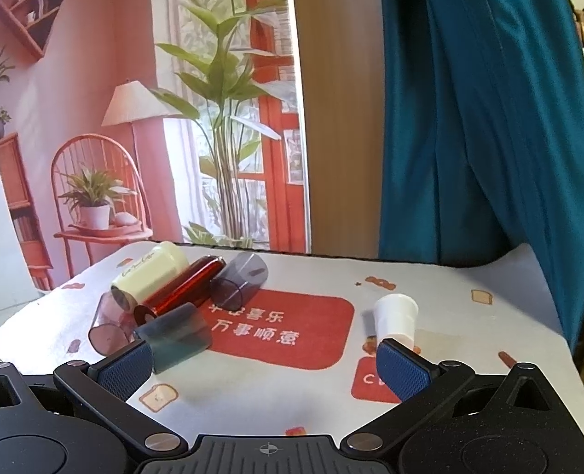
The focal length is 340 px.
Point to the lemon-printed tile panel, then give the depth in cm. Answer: I don't see any lemon-printed tile panel in this image.
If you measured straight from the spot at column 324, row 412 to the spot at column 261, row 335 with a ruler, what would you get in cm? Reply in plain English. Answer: About 16.5 cm apart.
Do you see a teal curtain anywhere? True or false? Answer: true
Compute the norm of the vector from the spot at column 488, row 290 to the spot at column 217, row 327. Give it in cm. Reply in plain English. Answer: Best guess: 46.5 cm.
